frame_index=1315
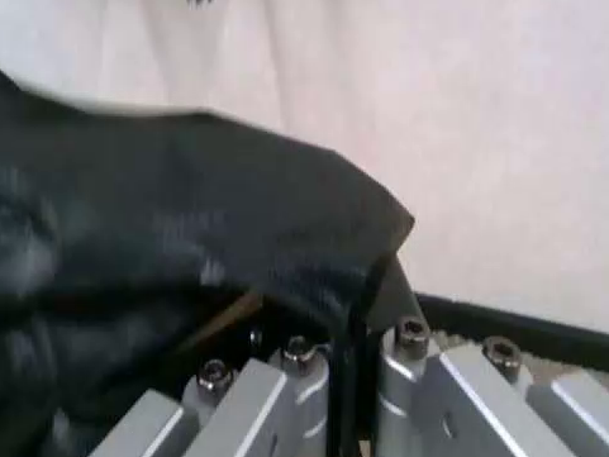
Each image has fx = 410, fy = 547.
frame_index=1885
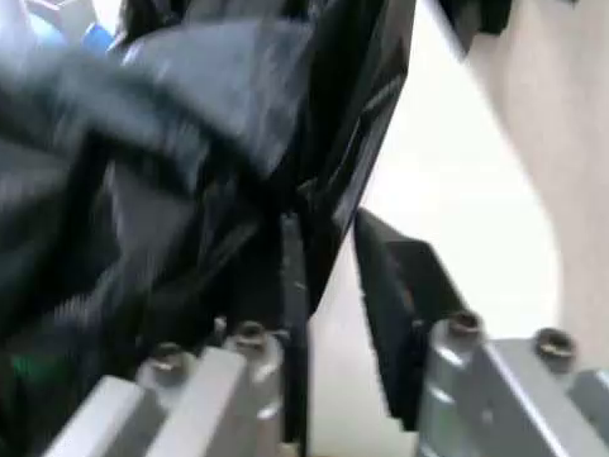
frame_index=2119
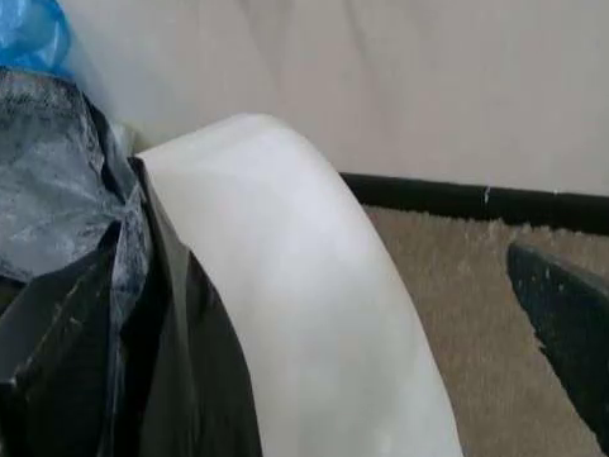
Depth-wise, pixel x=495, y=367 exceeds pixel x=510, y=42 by 98 mm.
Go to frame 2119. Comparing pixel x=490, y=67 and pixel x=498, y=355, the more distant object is pixel x=498, y=355.
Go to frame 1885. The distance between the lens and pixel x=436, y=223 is 468 mm.
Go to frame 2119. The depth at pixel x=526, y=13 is 397 mm.
